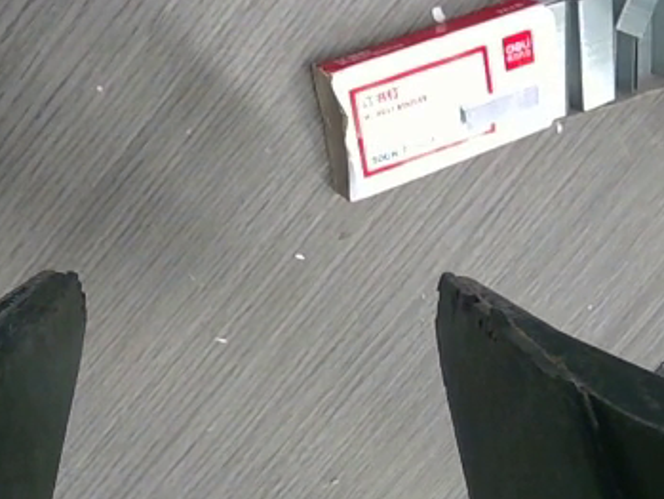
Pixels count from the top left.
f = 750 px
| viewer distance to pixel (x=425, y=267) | 247 mm |
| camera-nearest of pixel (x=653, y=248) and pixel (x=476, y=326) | pixel (x=476, y=326) |
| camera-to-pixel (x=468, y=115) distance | 213 mm |
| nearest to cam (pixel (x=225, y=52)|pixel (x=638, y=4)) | pixel (x=225, y=52) |
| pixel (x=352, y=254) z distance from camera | 233 mm |
